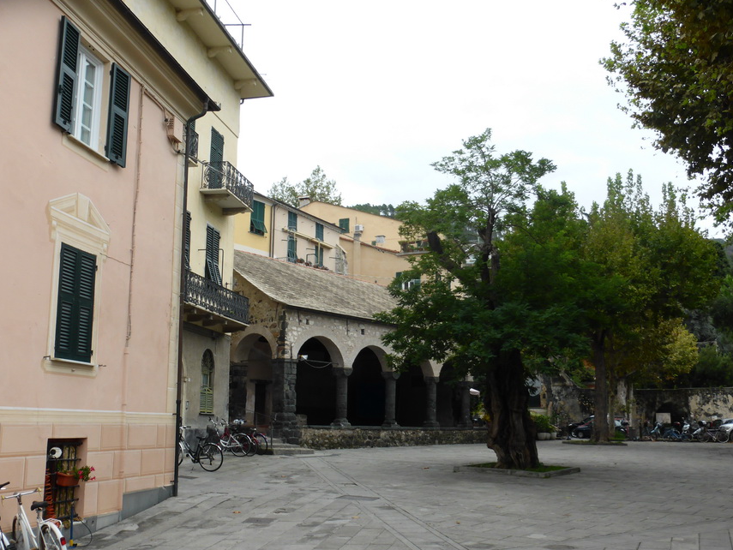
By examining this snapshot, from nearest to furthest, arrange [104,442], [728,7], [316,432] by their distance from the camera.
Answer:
1. [728,7]
2. [104,442]
3. [316,432]

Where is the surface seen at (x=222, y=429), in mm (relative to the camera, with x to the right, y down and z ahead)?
(-4127, 4431, 21443)

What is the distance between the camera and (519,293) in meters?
19.0

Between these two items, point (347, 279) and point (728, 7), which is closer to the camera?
point (728, 7)

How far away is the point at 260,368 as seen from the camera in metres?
29.5

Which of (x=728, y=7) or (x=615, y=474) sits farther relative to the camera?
(x=615, y=474)

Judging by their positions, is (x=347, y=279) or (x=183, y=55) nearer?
(x=183, y=55)

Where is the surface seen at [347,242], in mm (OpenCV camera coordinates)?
(-1260, -2134, 49925)

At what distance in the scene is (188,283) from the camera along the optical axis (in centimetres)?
1883

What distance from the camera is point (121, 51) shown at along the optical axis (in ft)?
37.7

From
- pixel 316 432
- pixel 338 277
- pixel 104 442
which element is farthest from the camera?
pixel 338 277

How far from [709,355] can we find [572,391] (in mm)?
13418

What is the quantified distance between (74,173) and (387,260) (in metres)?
40.5

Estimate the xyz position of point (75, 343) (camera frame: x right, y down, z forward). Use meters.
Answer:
(-3.90, 0.92, 10.01)

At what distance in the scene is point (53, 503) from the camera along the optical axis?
379 inches

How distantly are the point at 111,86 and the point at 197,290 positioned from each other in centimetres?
879

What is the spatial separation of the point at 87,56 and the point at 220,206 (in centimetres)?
1058

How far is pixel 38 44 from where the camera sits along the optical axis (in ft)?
30.9

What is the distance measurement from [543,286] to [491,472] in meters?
4.87

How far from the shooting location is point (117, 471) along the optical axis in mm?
11123

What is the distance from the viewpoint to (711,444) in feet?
127

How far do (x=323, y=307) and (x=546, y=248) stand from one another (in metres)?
11.5

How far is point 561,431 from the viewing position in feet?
145
